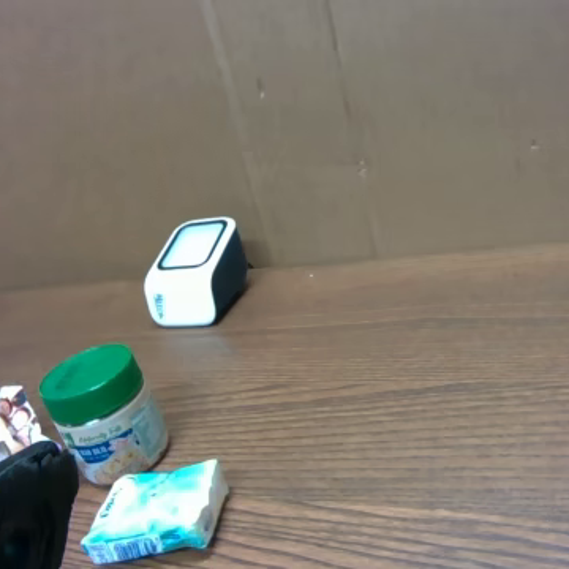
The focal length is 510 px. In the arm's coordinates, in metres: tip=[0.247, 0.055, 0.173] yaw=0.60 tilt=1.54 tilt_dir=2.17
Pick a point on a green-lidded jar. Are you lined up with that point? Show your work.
Green-lidded jar: at (95, 394)
Where the gripper would land, going straight down: below the image
Offset right in the image ≈ -0.189 m
Offset up in the image ≈ 0.205 m
Image right, in the arm's axes = (cos(yaw), sin(yaw)) = (cos(0.60), sin(0.60)) = (0.825, 0.565)
Image up, in the arm's axes = (-sin(yaw), cos(yaw)) = (-0.565, 0.825)
Move = offset right × image right + offset up × image up = -0.189 × (0.825, 0.565) + 0.205 × (-0.565, 0.825) = (-0.272, 0.062) m
New position = tip + move = (0.247, 0.055) + (-0.272, 0.062) = (-0.025, 0.117) m
Distance to move = √((-0.272)² + 0.062²) = 0.279 m
Lined up (within 0.02 m)? 0.279 ≥ 0.02, so no
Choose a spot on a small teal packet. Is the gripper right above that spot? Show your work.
Small teal packet: at (158, 514)
Where the gripper would land, going straight down: below the image
Offset right in the image ≈ -0.141 m
Offset up in the image ≈ 0.141 m
Image right, in the arm's axes = (cos(yaw), sin(yaw)) = (cos(0.60), sin(0.60)) = (0.825, 0.565)
Image up, in the arm's axes = (-sin(yaw), cos(yaw)) = (-0.565, 0.825)
Move = offset right × image right + offset up × image up = -0.141 × (0.825, 0.565) + 0.141 × (-0.565, 0.825) = (-0.196, 0.037) m
New position = tip + move = (0.247, 0.055) + (-0.196, 0.037) = (0.051, 0.092) m
Distance to move = √((-0.196)² + 0.037²) = 0.199 m
Lined up (within 0.02 m)? 0.199 ≥ 0.02, so no
